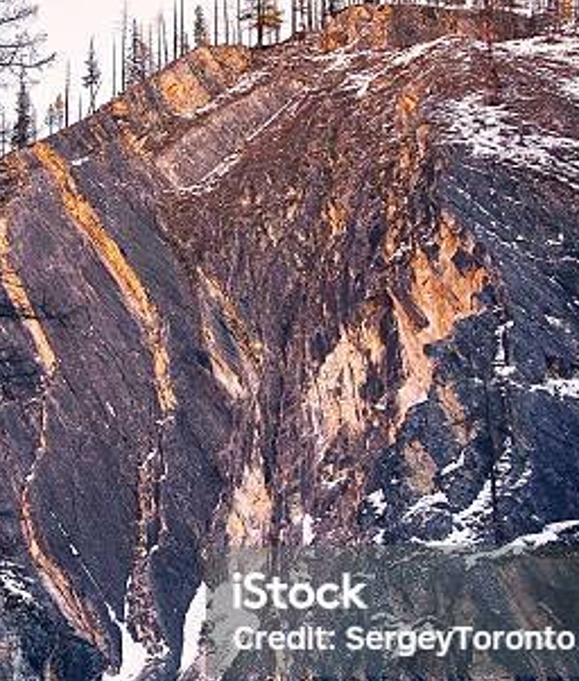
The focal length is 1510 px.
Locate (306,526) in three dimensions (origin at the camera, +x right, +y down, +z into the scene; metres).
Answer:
(0.79, 8.67, 70.40)

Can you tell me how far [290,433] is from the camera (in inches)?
2917

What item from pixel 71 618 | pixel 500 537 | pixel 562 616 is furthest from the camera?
pixel 71 618

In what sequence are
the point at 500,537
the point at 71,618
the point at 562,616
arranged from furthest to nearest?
the point at 71,618, the point at 500,537, the point at 562,616

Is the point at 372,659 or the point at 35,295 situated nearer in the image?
the point at 372,659

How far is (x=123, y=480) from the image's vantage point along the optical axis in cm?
7606

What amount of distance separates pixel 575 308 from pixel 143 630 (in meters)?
26.7

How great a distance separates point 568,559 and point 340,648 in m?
11.8

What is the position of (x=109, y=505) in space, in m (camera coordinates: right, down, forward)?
(-8.96, 8.24, 74.55)

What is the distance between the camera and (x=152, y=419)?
257 ft

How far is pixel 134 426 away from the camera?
3060 inches

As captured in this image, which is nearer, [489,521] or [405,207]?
[489,521]

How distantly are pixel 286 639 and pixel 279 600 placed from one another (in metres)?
3.81

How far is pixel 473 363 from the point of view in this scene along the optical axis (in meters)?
60.6

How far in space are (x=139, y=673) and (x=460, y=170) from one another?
91.5 ft

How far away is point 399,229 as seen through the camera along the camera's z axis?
69.2 meters

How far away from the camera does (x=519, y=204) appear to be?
217 feet

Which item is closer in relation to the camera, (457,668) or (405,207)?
(457,668)

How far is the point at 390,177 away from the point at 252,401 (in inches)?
557

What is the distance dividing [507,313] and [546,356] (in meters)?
2.89

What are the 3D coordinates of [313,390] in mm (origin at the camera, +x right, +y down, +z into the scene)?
(1135, 2403, 72844)

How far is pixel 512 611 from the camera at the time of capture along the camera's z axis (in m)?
44.7

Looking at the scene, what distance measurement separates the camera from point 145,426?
7802 cm
